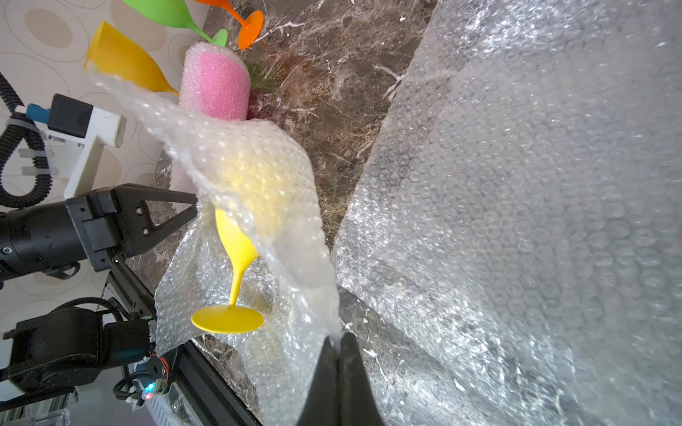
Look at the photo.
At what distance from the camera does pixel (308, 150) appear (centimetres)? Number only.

31.6

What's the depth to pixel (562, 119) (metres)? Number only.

0.167

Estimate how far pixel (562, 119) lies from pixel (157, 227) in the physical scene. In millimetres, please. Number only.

374

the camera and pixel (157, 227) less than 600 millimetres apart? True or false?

true

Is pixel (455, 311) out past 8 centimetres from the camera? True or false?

true

